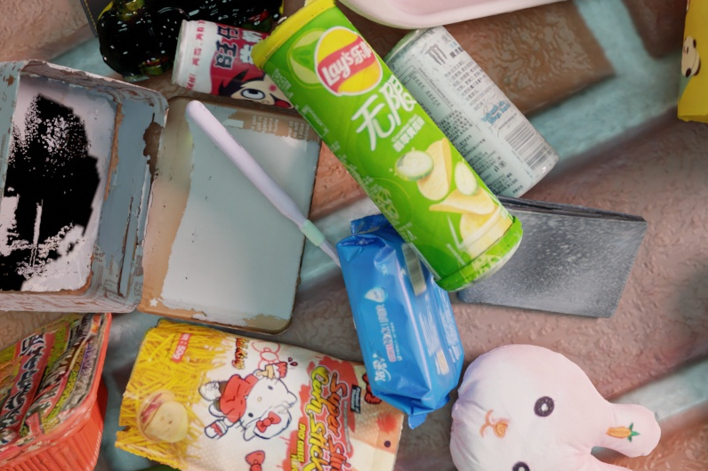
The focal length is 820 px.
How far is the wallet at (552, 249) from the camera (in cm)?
61.3
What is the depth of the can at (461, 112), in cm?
62.3
